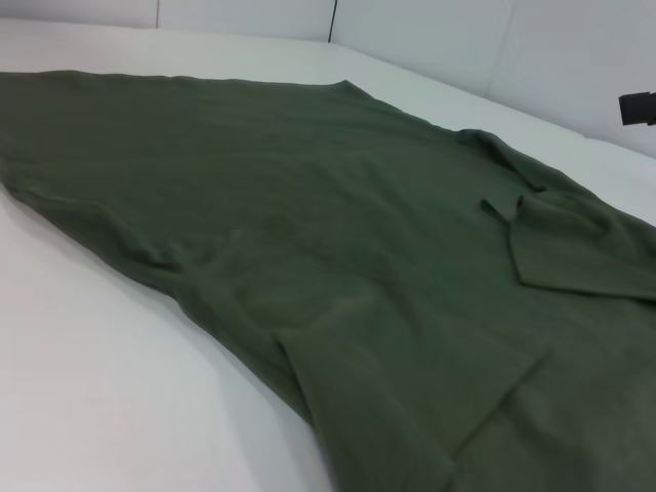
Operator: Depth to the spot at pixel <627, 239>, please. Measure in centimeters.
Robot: 49.4
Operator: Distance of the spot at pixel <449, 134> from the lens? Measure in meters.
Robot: 0.727
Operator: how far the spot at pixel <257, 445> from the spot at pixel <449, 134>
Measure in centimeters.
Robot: 56.3
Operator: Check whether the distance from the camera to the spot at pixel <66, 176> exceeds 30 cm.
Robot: Yes.
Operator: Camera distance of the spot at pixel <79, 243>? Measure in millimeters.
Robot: 346
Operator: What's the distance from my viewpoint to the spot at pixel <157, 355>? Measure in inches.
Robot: 10.6
